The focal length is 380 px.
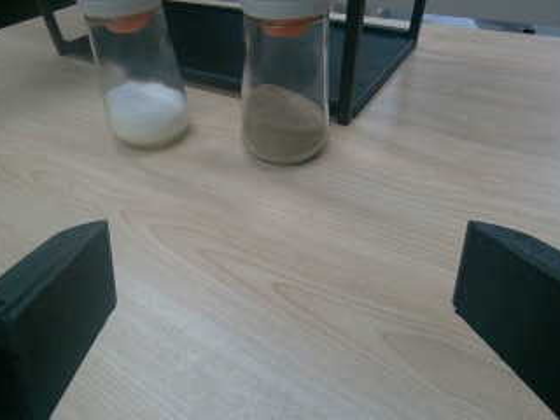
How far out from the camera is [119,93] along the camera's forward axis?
261 millimetres

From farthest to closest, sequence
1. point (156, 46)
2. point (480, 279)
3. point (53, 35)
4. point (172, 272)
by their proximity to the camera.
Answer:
1. point (53, 35)
2. point (156, 46)
3. point (172, 272)
4. point (480, 279)

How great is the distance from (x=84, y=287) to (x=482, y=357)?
16.7cm

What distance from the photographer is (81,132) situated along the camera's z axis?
12.38 inches

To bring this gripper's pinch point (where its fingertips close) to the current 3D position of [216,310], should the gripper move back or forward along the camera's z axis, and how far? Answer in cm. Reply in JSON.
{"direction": "forward", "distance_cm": 7.4}

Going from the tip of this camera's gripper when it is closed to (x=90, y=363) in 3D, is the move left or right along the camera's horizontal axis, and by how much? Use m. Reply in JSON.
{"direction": "left", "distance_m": 0.085}

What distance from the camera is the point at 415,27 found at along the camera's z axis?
0.41 meters

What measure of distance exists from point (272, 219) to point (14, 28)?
0.58 meters

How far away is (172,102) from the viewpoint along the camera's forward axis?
280 millimetres

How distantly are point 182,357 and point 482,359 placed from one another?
5.15 inches

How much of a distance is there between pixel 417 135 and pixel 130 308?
24.1 centimetres

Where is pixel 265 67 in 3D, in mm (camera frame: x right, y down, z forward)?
(-9, -87, 232)

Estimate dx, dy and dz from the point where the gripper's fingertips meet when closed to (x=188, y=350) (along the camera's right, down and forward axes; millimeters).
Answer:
(-42, 58, 58)

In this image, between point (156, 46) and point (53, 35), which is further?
point (53, 35)

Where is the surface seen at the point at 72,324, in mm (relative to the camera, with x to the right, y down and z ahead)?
(-40, 22, 70)

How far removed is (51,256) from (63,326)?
13 millimetres

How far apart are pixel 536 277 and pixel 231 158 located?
0.23 metres

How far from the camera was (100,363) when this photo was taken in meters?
0.17

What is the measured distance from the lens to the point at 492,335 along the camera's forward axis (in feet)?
0.28

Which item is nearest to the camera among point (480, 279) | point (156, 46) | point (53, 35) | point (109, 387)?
point (480, 279)

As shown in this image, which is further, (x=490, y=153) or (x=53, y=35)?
(x=53, y=35)

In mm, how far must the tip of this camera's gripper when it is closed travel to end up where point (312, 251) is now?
107

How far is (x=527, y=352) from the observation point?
7.8 centimetres

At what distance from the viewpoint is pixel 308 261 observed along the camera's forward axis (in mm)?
211

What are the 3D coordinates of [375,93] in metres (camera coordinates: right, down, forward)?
(0.085, -0.105, 0.352)

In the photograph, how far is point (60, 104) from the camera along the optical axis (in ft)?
1.17
